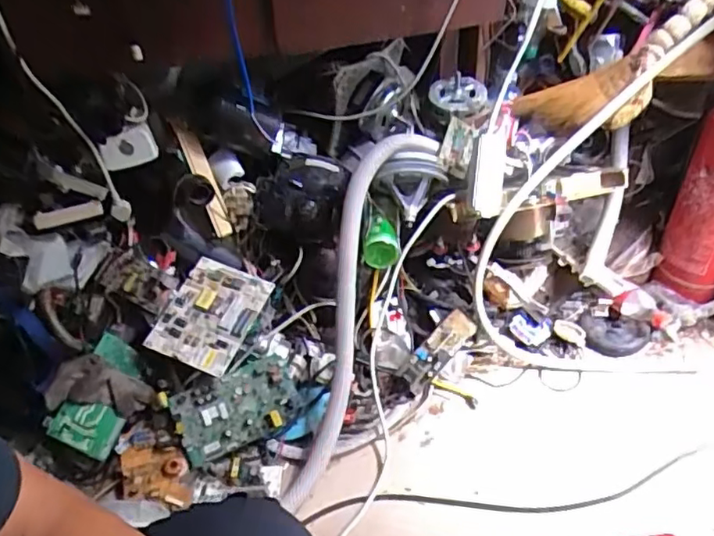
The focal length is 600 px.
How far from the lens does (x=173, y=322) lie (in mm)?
1043

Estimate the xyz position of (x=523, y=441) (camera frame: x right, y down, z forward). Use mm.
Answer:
(300, 312, 1088)

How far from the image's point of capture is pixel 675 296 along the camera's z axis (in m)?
1.249

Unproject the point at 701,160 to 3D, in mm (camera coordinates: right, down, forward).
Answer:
(642, -201, 1125)

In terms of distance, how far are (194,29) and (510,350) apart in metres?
0.813

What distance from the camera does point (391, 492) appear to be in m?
1.006

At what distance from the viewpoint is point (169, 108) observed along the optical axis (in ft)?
3.548

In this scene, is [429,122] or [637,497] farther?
[429,122]

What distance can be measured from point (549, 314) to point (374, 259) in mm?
421

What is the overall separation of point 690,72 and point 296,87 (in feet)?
2.329

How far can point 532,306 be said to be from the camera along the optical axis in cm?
123.0

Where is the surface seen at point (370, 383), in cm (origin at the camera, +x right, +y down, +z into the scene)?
(2.6, 21.9, 114.6)

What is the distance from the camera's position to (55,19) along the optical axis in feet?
2.749

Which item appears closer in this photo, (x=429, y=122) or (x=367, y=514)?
(x=367, y=514)

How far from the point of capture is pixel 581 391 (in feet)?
3.817

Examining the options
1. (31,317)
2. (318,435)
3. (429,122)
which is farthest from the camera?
(429,122)

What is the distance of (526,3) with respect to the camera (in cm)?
116.6

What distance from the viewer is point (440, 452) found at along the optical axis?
3.520 feet

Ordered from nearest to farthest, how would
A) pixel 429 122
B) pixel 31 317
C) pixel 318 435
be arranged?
pixel 31 317, pixel 318 435, pixel 429 122

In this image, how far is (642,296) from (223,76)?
906mm

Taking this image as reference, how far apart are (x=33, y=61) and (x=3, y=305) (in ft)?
1.203

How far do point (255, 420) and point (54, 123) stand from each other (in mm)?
583
